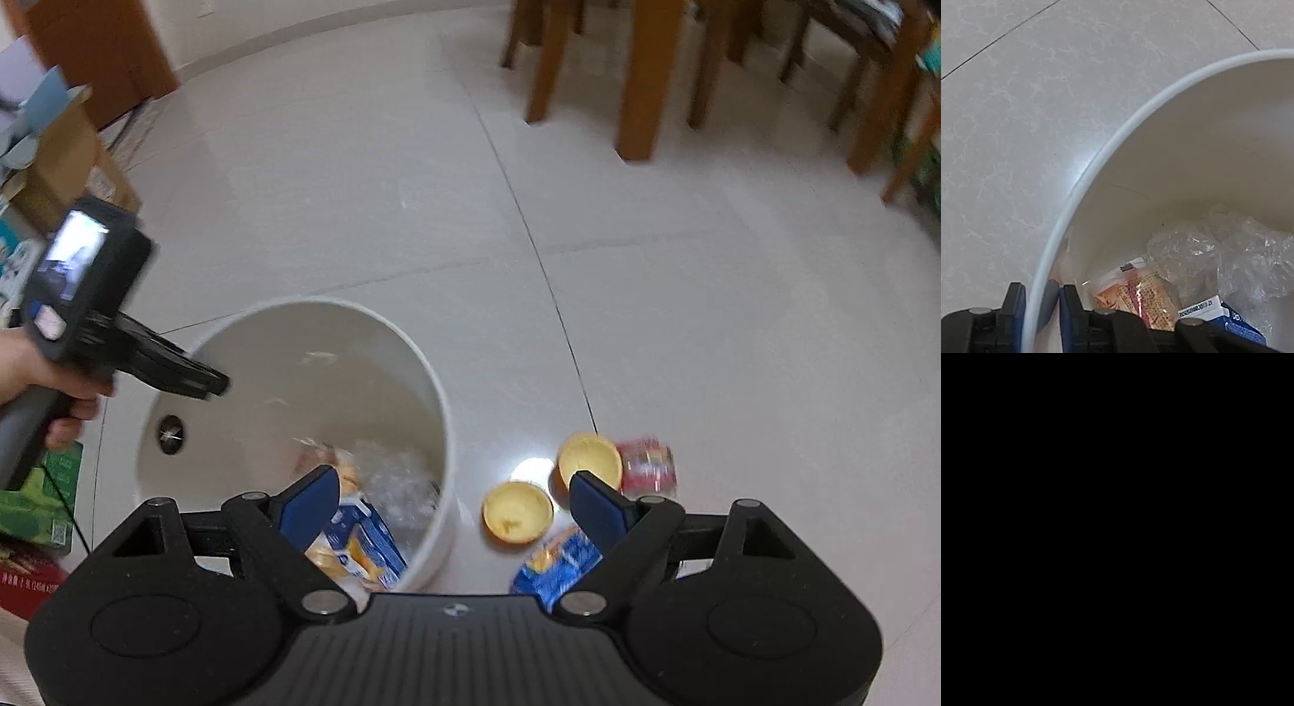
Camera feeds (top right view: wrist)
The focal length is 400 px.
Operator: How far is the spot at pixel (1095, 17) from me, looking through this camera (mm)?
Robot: 436
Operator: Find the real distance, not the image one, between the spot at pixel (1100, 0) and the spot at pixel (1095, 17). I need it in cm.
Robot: 2.9
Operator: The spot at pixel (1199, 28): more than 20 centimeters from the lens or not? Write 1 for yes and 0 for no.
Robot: 1
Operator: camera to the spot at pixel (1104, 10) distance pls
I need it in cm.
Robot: 43.9
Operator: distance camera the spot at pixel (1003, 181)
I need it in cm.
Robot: 37.7
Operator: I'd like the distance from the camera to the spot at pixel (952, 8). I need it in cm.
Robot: 42.4
